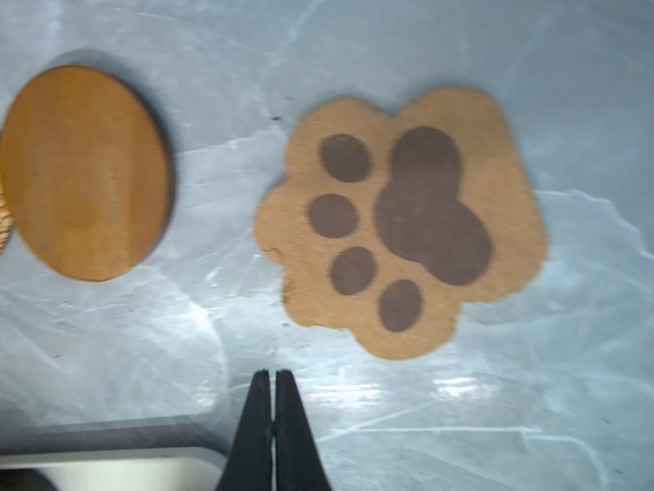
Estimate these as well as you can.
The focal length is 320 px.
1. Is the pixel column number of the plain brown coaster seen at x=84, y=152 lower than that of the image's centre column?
yes
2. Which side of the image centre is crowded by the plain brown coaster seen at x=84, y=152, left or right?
left
